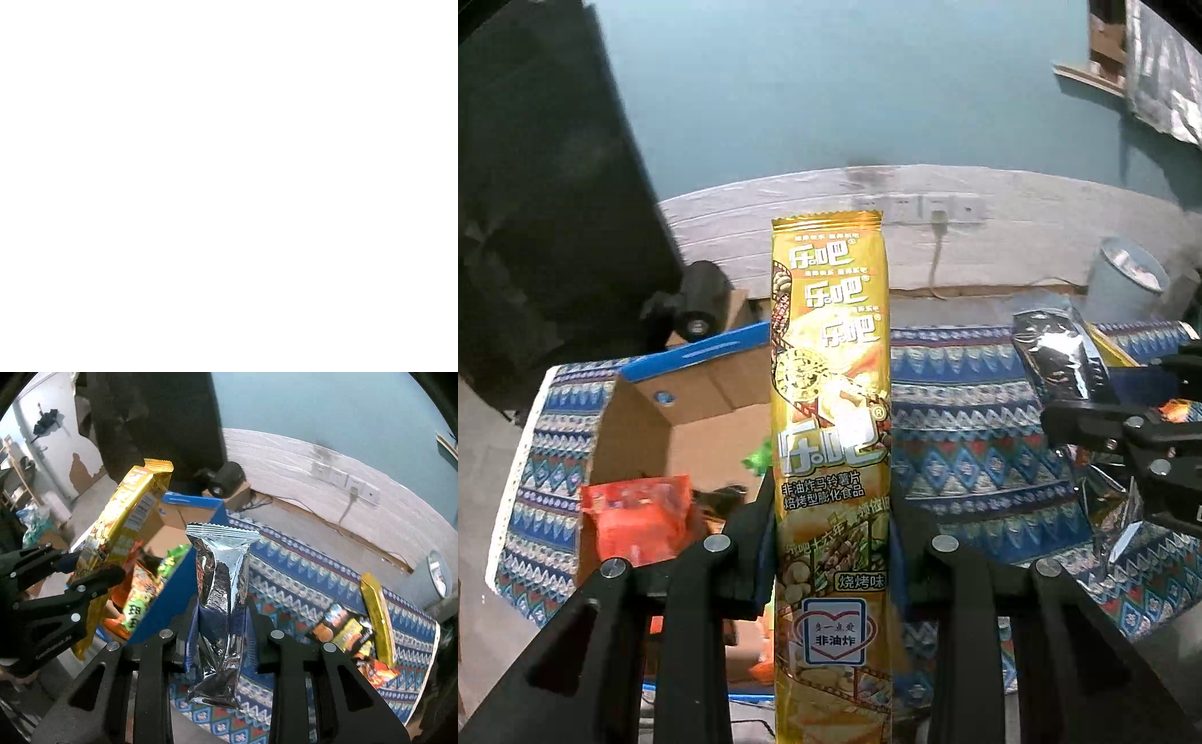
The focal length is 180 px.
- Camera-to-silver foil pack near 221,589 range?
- 10.1cm.
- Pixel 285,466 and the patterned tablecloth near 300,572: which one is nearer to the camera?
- The patterned tablecloth near 300,572.
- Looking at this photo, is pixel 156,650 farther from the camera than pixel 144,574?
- No.
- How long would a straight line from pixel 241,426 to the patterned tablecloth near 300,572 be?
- 78.3cm.
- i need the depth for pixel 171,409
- 51.4cm.
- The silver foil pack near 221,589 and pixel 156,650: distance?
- 5.0cm.
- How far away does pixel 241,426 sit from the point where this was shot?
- 70.3cm.
